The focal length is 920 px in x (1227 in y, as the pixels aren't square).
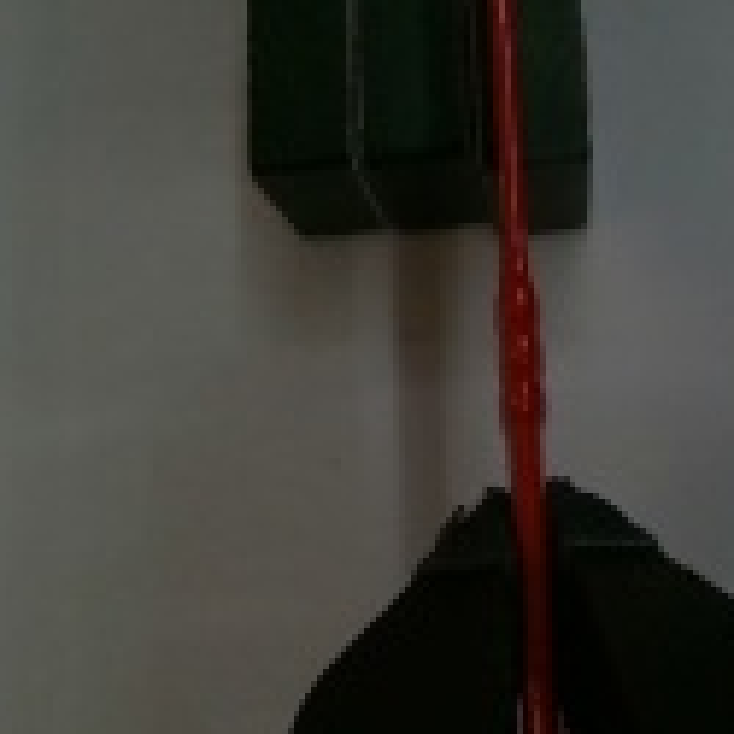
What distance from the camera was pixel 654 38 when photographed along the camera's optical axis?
20.4 cm

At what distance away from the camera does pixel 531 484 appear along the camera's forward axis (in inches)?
4.65

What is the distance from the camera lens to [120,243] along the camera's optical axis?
8.94 inches

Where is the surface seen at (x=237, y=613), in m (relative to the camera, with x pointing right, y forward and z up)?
(-0.028, 0.209, -0.041)

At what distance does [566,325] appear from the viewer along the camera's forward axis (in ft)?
0.66

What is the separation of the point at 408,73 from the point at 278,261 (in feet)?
0.18

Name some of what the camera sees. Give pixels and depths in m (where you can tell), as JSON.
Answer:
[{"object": "group", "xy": [425, 73], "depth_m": 0.178}, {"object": "blade", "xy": [496, 14]}]

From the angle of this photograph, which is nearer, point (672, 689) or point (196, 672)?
point (672, 689)

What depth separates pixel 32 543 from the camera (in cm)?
22.2

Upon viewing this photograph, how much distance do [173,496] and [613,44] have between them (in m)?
0.13

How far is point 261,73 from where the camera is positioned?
183 millimetres

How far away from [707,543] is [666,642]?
111mm

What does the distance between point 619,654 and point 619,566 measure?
17 millimetres

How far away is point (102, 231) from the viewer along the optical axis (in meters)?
0.23

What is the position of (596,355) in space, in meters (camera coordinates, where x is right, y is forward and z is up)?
(0.050, 0.198, 0.002)

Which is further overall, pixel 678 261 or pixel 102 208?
pixel 102 208

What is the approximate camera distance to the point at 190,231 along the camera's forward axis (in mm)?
223

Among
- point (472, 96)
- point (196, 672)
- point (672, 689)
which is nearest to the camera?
point (672, 689)
